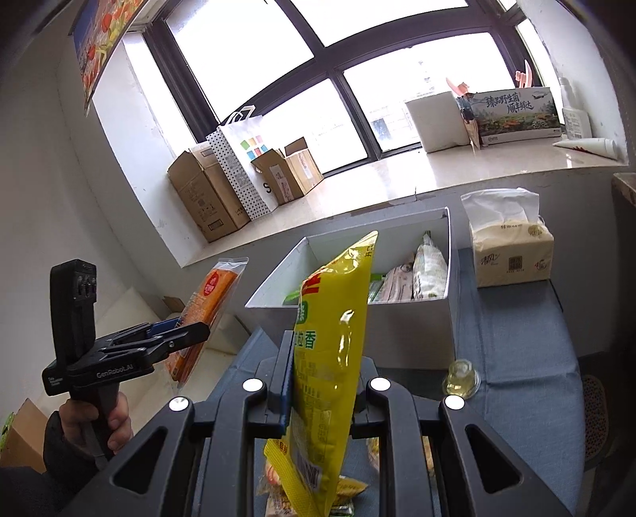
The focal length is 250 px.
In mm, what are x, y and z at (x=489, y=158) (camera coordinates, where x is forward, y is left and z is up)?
(398, -396, 262)

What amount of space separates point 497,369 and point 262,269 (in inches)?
24.77

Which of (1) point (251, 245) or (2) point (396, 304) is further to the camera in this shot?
(1) point (251, 245)

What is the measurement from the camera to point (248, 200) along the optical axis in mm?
903

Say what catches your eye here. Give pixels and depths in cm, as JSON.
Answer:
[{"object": "box", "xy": [412, 326], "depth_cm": 23.2}, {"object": "jelly cup", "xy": [460, 375], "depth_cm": 21.0}, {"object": "blue table cloth", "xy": [517, 341], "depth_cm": 21.9}, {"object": "tall yellow snack pouch", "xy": [334, 338], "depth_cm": 7.4}, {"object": "tissue pack", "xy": [510, 259], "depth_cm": 26.6}]

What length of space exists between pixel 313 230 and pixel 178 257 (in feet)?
2.22

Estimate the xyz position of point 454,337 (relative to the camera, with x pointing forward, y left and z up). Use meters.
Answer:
(0.223, -0.149, -0.066)

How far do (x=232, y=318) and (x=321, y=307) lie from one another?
0.94 meters

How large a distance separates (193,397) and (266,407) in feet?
3.26

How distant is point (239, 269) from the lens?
0.23 meters

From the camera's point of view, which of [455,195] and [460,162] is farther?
[460,162]

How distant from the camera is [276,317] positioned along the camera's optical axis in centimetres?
33.7

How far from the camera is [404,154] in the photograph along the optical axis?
0.76 meters

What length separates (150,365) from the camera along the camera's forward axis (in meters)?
0.14

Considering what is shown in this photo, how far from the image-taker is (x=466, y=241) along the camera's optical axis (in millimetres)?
409

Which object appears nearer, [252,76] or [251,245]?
[251,245]

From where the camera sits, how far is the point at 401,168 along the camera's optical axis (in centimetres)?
61.0

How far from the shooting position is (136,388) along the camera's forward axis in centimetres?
91.8
